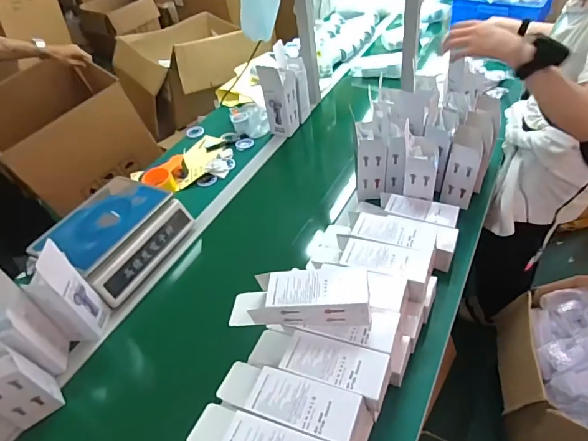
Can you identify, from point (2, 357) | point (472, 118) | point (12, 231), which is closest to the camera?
point (2, 357)

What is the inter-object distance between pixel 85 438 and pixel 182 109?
148.0 cm

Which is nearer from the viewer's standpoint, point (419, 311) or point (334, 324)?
point (334, 324)

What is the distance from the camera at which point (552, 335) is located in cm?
112.4

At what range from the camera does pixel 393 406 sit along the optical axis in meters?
0.733

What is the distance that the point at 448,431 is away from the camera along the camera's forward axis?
133.4 cm

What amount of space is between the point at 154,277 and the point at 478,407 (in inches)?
41.49

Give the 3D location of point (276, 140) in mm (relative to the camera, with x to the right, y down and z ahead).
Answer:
(-53, -256, 1344)

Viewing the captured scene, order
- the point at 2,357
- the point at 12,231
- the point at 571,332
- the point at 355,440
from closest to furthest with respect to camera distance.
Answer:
the point at 355,440 → the point at 2,357 → the point at 571,332 → the point at 12,231

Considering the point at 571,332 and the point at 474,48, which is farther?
the point at 571,332

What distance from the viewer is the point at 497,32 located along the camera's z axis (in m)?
0.748

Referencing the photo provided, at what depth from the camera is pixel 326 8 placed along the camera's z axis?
2.057 m

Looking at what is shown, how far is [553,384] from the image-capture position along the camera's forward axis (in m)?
1.045

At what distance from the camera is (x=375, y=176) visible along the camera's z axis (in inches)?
41.18

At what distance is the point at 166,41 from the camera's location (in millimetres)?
2231

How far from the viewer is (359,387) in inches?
24.30

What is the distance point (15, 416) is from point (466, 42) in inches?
42.19

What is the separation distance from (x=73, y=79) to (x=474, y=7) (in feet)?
4.956

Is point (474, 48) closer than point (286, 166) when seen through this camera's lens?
Yes

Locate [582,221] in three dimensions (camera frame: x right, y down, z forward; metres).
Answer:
(1.357, 0.004, 1.867)

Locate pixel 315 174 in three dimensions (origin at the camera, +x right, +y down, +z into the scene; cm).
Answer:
(8.6, -18.1, 162.9)

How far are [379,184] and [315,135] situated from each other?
22.11 inches

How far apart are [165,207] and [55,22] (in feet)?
5.368
